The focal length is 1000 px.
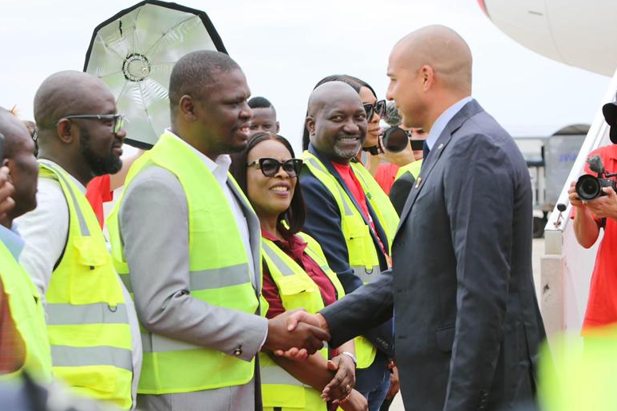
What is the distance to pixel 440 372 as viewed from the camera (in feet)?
10.0

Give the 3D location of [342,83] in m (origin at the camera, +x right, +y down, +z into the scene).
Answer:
(0.17, -0.62, 5.05)

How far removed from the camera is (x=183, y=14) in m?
4.08

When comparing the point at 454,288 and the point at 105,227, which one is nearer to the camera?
the point at 454,288

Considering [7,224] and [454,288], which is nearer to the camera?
[7,224]

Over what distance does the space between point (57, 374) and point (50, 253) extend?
33 centimetres

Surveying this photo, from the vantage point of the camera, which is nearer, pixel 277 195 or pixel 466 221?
pixel 466 221

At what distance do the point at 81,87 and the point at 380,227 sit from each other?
2.06 m

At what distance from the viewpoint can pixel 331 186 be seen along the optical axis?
4.66 m

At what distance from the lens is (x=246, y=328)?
10.8 ft

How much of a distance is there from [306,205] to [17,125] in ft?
7.16

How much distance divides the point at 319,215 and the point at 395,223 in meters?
0.59

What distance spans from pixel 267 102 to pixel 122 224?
287 cm

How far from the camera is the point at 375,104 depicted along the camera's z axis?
5.72 meters

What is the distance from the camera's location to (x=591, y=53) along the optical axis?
12972 millimetres

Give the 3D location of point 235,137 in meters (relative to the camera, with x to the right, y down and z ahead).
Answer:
(-0.26, -0.24, 3.51)

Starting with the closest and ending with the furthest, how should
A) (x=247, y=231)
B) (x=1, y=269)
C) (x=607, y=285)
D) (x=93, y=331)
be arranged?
(x=1, y=269) → (x=93, y=331) → (x=247, y=231) → (x=607, y=285)

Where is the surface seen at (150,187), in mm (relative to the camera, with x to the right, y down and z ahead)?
(-511, -57, 3256)

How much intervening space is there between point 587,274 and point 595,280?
35.0 inches

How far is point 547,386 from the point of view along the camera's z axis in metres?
3.15

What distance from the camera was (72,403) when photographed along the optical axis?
761 mm

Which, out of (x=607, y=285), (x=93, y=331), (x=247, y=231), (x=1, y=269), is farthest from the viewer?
(x=607, y=285)

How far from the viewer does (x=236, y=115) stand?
3501 mm
